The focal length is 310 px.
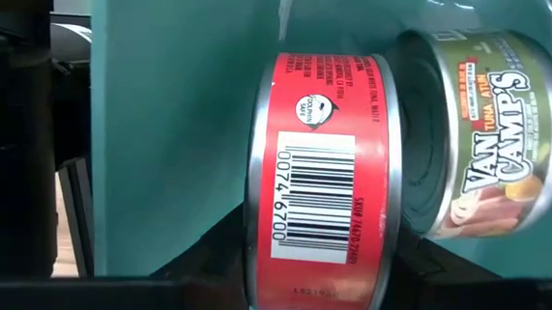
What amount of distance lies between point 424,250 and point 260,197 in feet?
0.125

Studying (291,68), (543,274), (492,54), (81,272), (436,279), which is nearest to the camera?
(436,279)

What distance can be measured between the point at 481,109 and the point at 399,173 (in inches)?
2.16

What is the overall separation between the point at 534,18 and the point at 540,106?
3.33 inches

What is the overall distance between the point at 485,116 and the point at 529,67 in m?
0.023

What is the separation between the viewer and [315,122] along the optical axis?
7.0cm

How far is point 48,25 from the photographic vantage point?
9.1 centimetres

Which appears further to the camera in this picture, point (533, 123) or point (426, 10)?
point (426, 10)

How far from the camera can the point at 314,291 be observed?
7.1cm

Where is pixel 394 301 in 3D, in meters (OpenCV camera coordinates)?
(0.027, 0.034, 0.071)

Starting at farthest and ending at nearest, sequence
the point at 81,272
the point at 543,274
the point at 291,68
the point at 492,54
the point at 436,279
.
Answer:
1. the point at 81,272
2. the point at 543,274
3. the point at 492,54
4. the point at 291,68
5. the point at 436,279

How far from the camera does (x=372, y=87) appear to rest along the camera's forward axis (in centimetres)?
7.5

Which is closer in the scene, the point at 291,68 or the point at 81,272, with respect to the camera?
the point at 291,68

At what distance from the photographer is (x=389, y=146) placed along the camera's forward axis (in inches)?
2.65

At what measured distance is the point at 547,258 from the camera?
0.497 feet

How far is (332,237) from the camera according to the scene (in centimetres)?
6.6

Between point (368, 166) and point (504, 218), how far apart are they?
3.07 inches

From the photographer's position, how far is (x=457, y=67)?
103 millimetres

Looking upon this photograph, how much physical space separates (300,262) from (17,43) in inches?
3.35

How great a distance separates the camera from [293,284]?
0.234 feet

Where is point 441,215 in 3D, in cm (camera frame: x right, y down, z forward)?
(5.9, 2.2, 11.1)

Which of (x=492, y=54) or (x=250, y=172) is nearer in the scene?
(x=250, y=172)

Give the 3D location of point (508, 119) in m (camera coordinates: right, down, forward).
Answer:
(0.074, -0.011, 0.099)
